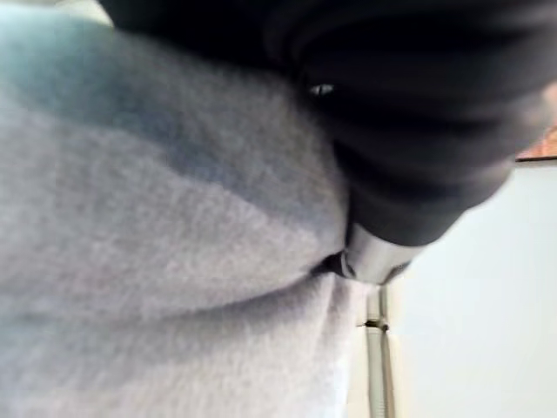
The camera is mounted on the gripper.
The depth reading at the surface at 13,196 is 6 cm.
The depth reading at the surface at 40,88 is 6 cm.
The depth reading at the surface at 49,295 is 7 cm.
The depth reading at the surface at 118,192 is 7 cm.
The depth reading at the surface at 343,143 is 6 cm.
